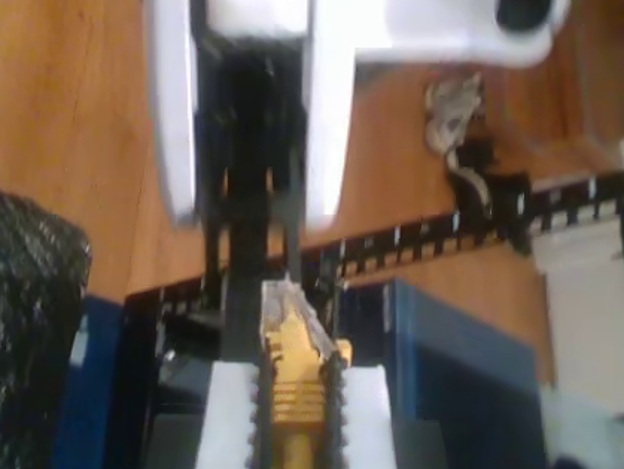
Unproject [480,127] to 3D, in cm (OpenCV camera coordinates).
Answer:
(82.3, -52.4, 442.0)

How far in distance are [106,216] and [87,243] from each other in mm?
1437

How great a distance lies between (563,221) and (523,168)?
4179 millimetres

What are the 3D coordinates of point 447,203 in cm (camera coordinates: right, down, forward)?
(62.0, -14.3, 414.6)

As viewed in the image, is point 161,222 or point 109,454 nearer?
point 109,454

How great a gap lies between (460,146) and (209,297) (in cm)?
384.9

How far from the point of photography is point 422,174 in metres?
3.968

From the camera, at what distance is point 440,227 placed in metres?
0.601

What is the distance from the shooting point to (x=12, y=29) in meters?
1.972

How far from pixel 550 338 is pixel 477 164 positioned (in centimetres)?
96.9

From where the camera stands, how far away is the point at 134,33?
2.313 metres

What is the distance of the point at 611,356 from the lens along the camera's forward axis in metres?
4.413

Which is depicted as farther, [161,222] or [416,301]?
[161,222]

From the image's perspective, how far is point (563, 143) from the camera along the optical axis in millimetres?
4446

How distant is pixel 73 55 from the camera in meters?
2.113

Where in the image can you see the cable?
(297, 460)

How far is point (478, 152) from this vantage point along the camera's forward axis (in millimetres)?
4512

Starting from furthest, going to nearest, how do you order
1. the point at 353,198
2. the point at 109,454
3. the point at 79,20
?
the point at 353,198 > the point at 79,20 > the point at 109,454
